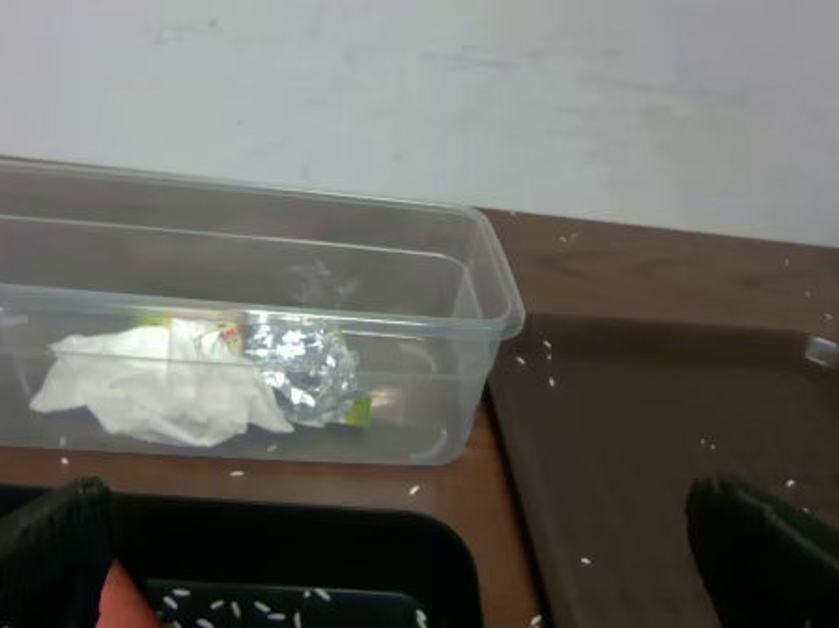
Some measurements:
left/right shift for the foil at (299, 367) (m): left 0.047
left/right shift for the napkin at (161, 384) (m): left 0.111
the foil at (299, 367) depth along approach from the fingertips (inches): 6.3
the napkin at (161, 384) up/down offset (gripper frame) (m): down 0.086
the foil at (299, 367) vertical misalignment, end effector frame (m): down 0.077
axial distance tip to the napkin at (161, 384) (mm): 159
